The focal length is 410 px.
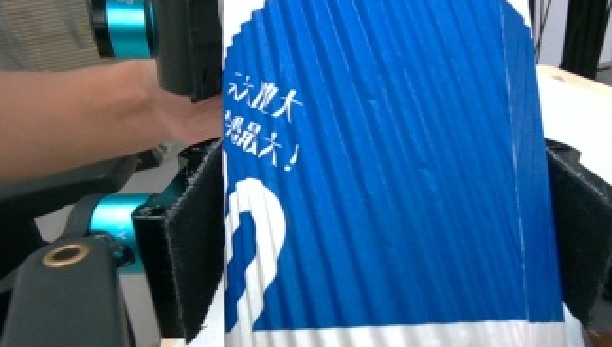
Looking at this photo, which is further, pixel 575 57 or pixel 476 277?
pixel 575 57

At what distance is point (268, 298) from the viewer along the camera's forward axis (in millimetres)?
72

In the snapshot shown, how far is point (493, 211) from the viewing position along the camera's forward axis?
0.221ft

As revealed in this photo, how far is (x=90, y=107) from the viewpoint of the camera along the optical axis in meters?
0.314

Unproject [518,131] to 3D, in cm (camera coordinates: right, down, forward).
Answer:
(3.8, -0.8, 7.2)

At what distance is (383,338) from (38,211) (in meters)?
0.456

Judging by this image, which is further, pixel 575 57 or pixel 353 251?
pixel 575 57

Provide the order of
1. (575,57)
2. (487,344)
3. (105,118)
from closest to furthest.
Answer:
(487,344) < (105,118) < (575,57)

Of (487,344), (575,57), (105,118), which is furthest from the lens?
(575,57)

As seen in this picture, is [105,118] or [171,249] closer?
[171,249]

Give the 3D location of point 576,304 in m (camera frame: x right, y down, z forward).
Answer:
(0.056, 0.027, 0.080)

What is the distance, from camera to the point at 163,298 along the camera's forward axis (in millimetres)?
82

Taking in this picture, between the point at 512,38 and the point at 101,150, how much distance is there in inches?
12.97

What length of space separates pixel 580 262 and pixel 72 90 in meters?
0.340

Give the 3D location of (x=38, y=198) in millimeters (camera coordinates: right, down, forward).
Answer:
(-258, 24, 420)

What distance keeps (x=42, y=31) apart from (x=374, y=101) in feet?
8.776

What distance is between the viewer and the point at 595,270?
2.92 inches

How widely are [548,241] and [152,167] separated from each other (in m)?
2.356

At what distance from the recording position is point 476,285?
0.065 meters

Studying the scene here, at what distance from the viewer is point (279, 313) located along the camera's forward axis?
7.0cm

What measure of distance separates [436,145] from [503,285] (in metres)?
0.026

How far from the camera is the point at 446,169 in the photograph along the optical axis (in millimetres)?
68

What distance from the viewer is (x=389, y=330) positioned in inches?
2.55
